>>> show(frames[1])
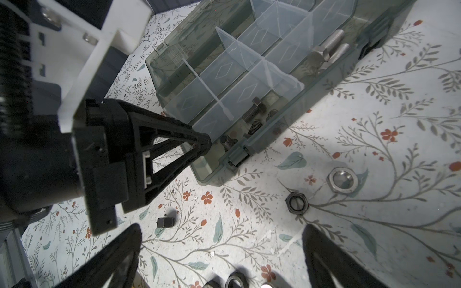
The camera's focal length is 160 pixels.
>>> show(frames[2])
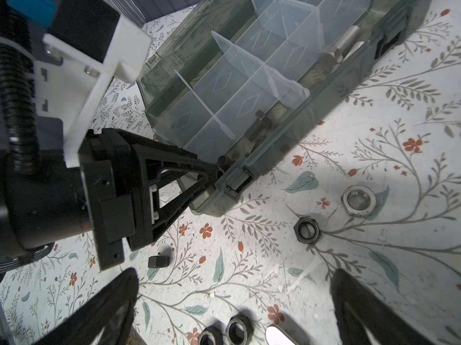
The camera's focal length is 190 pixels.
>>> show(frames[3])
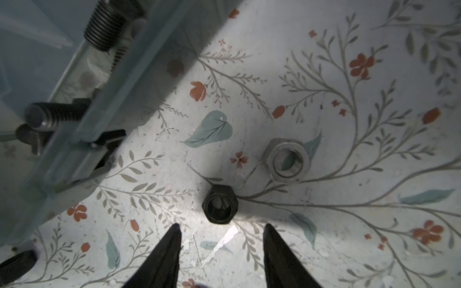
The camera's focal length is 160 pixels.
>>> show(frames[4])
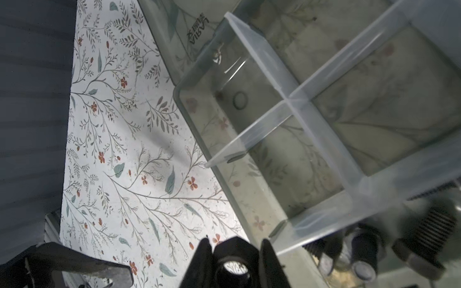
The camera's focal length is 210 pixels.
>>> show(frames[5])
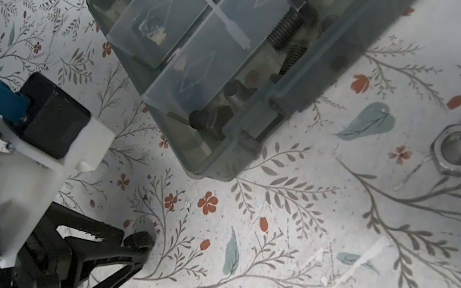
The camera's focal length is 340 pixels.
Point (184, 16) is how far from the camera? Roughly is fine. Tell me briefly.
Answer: 289 mm.
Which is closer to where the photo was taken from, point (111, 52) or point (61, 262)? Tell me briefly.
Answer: Point (61, 262) sits closer.
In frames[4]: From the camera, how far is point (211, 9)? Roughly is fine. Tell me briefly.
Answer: That's 198 mm.
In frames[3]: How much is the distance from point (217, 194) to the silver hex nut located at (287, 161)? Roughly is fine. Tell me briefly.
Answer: Straight line: 49 mm.
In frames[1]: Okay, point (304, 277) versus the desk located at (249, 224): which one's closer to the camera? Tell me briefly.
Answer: That's point (304, 277).
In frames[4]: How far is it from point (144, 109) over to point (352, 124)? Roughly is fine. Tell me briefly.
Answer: 236 mm or so.
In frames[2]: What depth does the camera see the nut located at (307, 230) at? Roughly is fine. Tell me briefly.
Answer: Roughly 180 mm.
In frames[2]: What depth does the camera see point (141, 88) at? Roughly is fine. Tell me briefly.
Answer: Around 421 mm.
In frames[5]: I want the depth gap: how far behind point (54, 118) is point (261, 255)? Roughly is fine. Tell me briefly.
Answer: I'd say 53 mm.
